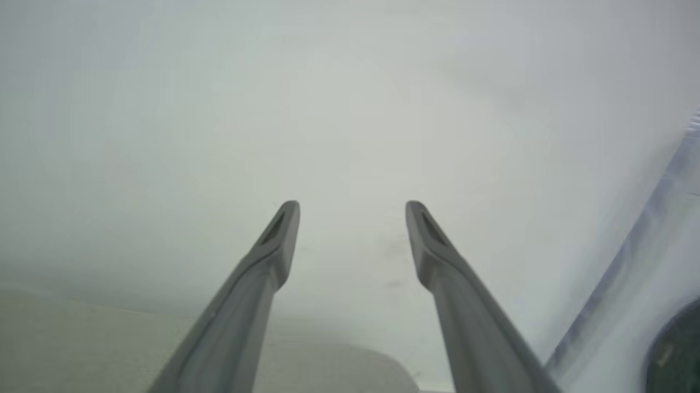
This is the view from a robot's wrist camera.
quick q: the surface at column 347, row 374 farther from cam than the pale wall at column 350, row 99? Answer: no
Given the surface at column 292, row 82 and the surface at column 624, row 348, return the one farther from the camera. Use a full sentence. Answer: Between the surface at column 292, row 82 and the surface at column 624, row 348, the greater distance from the camera belongs to the surface at column 624, row 348.
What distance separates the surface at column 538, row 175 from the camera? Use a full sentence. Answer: Looking through the camera, the surface at column 538, row 175 is about 0.563 m away.
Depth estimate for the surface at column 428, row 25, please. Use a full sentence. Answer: From the lens, the surface at column 428, row 25 is about 0.450 m away.
